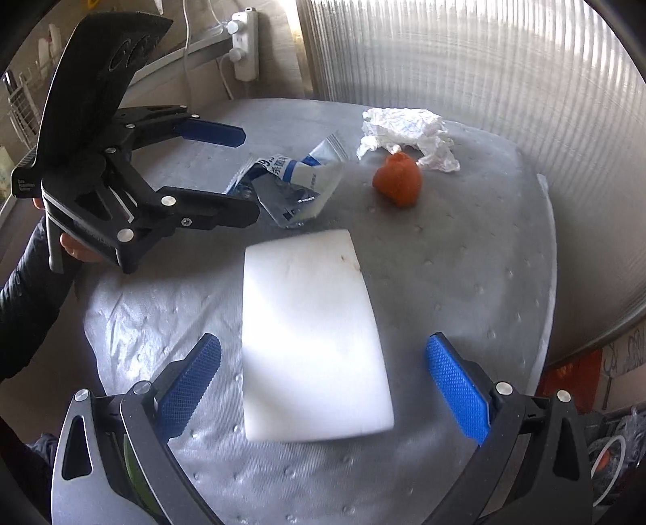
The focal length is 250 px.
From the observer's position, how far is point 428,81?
0.809ft

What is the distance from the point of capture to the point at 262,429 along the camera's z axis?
0.082 m

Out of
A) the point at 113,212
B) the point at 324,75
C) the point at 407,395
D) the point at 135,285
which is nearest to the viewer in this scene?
the point at 113,212

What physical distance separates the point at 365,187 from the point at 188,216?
12.4 centimetres

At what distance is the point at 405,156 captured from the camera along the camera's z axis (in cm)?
15.0

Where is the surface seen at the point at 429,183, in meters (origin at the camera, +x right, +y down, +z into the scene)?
(0.082, -0.063, 0.170)

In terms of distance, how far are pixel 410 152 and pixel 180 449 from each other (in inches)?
10.62

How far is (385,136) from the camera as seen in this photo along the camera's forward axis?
0.177 metres

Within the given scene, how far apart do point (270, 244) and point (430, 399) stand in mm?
113

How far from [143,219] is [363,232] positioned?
4.82 inches

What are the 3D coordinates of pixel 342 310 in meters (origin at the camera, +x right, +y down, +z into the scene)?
(0.008, 0.019, 0.104)

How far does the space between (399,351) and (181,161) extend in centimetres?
31.5

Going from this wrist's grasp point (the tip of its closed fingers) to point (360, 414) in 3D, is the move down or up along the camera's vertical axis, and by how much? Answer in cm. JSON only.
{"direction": "down", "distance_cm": 1.9}

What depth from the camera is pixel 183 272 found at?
15.8 centimetres

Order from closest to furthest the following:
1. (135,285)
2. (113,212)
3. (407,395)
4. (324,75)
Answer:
1. (113,212)
2. (407,395)
3. (135,285)
4. (324,75)

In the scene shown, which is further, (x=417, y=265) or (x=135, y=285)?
(x=135, y=285)

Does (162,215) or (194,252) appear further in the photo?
(194,252)

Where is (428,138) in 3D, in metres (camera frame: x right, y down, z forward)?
(0.081, -0.098, 0.160)

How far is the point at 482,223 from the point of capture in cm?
14.4

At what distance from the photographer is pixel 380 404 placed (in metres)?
0.081

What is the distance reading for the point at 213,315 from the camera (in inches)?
5.36

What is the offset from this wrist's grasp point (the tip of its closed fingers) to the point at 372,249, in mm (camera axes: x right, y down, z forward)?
(28, -46, 16)

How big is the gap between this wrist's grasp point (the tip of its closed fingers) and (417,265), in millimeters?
64

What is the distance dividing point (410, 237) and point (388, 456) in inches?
4.79

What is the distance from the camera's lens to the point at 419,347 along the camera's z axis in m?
0.110

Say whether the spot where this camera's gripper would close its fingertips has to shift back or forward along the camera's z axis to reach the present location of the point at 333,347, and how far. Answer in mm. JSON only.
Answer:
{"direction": "back", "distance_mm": 33}

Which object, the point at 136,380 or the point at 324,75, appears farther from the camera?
the point at 324,75
